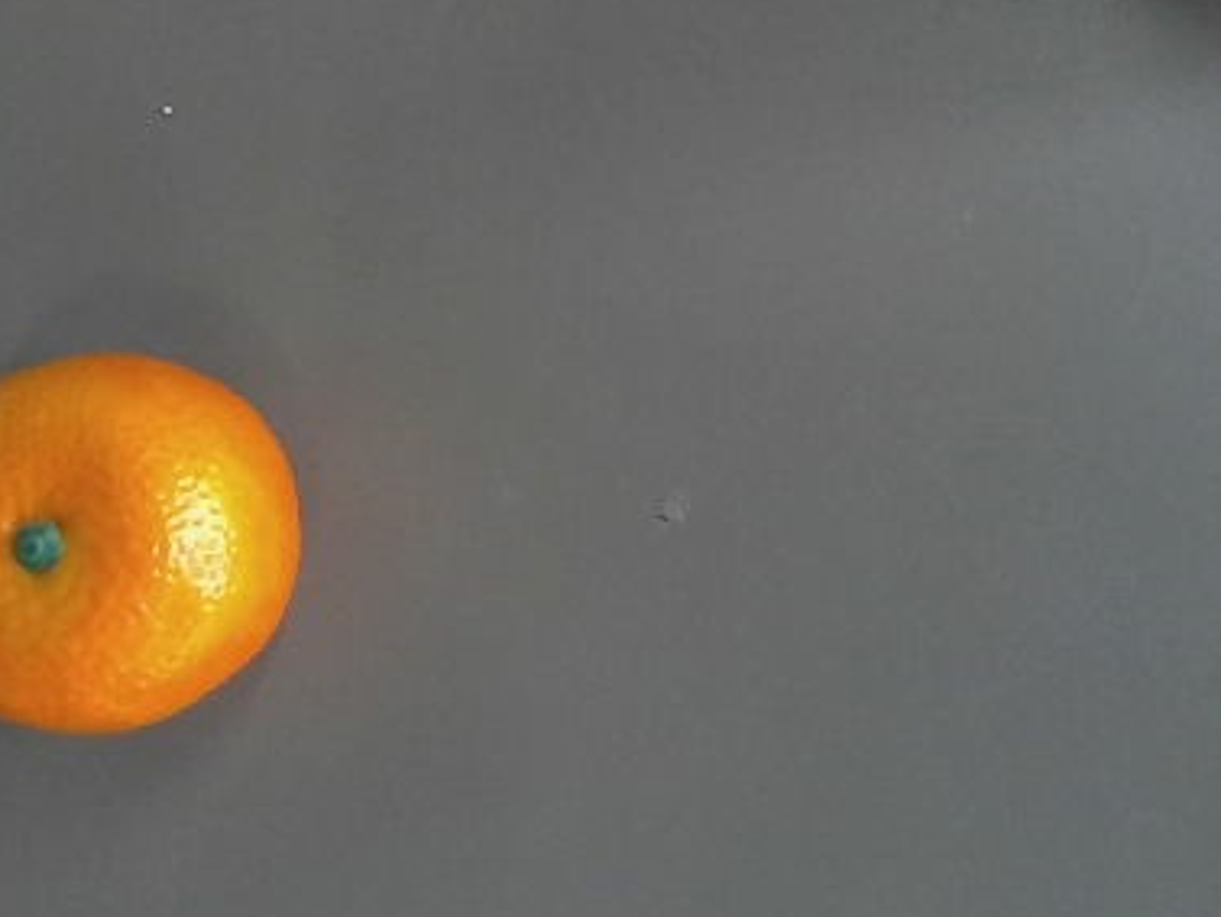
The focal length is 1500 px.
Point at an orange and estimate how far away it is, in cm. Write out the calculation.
Location: (95, 562)
Edge pixels: (97, 354), (97, 730)
Size in the image = 730 − 354 = 376 px
Real size ≈ 6.8 cm
Distance = focal length × real size ÷ size in the image = 1500 × 6.8 ÷ 376 = 27.1 cm
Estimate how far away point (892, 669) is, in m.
0.31
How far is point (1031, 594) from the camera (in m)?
0.31
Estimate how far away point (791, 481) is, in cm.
31.6
